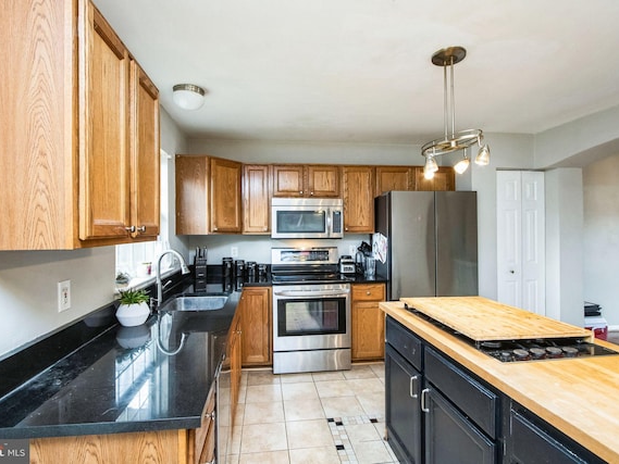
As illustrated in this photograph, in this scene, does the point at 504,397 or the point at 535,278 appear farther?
the point at 535,278

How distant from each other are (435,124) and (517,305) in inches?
86.9

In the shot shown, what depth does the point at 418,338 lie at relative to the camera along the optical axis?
5.23 feet

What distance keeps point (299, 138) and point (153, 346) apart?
272 cm

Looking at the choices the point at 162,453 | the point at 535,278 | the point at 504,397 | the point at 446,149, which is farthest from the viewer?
the point at 535,278

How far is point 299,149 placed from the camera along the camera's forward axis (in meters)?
3.69

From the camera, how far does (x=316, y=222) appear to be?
3387mm

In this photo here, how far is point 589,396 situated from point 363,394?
202 cm

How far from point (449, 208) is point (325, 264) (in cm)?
146

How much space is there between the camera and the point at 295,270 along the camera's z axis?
3608 millimetres

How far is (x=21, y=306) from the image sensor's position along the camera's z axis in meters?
1.06

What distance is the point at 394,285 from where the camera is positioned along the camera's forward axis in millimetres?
3095

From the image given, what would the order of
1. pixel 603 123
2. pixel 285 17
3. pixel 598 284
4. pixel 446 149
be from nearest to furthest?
pixel 285 17 → pixel 446 149 → pixel 603 123 → pixel 598 284

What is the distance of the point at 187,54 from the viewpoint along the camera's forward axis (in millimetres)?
1844

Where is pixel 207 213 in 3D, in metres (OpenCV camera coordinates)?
(-1.01, -0.18, 3.05)

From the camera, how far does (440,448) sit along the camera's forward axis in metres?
1.40

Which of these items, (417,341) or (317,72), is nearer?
(417,341)

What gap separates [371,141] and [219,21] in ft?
8.16

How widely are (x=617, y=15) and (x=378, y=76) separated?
1195 millimetres

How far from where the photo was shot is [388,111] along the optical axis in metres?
2.78

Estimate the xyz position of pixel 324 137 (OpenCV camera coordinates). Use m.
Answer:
(0.17, -1.06, 3.52)

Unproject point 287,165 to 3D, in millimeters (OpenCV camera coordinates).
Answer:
(-241, -720, 3390)

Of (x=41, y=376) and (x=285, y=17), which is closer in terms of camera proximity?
(x=41, y=376)
